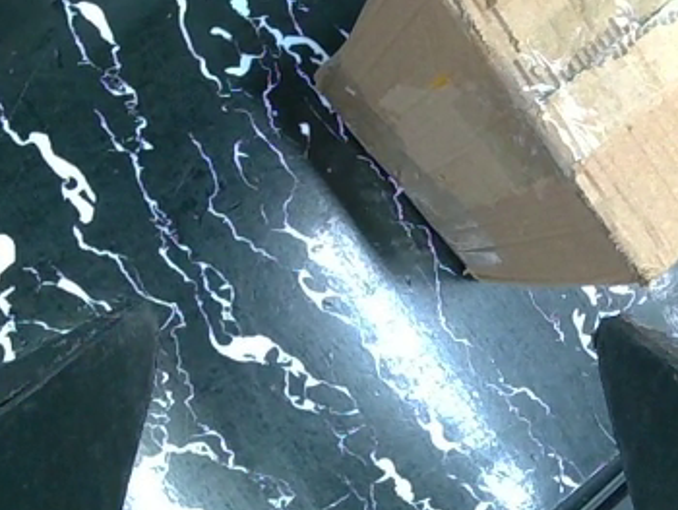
the spot at pixel (523, 505) depth from viewpoint: 0.427 meters
the spot at pixel (248, 198) depth from viewpoint: 0.408 meters
the spot at pixel (26, 225) depth from viewpoint: 0.387 meters
the spot at pixel (157, 266) depth from viewpoint: 0.398 meters
the spot at pixel (421, 350) depth from viewpoint: 0.421 meters
the spot at pixel (279, 223) depth from viewpoint: 0.411 meters
